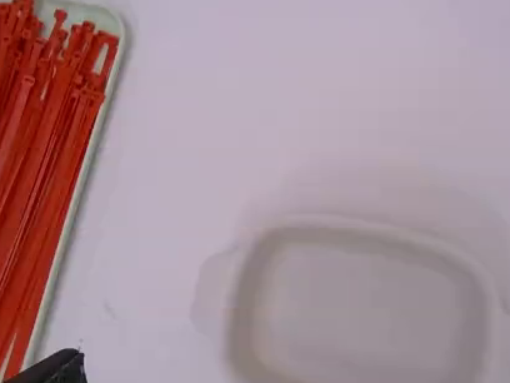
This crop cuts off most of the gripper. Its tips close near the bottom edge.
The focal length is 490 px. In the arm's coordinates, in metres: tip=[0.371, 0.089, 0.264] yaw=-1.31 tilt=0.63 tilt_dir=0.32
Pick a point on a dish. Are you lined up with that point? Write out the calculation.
Dish: at (356, 314)
Where the gripper would land if lowered vertically: (343, 305)
Error right in the picture: about 0.011 m
Error up in the picture: about -0.007 m
Picture right, in the arm's axes = (cos(yaw), sin(yaw)) = (cos(-1.31), sin(-1.31)) = (0.258, -0.966)
Picture up, in the arm's axes = (-sin(yaw), cos(yaw)) = (0.966, 0.258)
Move = error right * picture right + error up * picture up = 0.011 * (0.258, -0.966) + (-0.007) * (0.966, 0.258) = (-0.004, -0.012) m
Target = tip + move = (0.371, 0.089) + (-0.004, -0.012) = (0.367, 0.077) m
Distance to move = sqrt((-0.004)^2 + (-0.012)^2) = 0.013 m
Lined up (within 0.02 m)? 0.013 < 0.02, so yes
